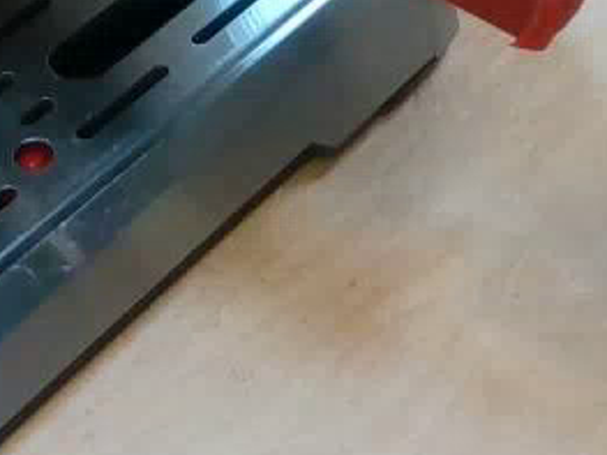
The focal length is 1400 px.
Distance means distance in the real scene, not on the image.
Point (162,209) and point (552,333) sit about 12.3cm from each other.
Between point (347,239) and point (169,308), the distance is 6.1cm.
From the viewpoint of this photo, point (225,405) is 39.6cm away.
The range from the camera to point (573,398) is 40.3cm.
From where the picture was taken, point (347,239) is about 43.6cm away.
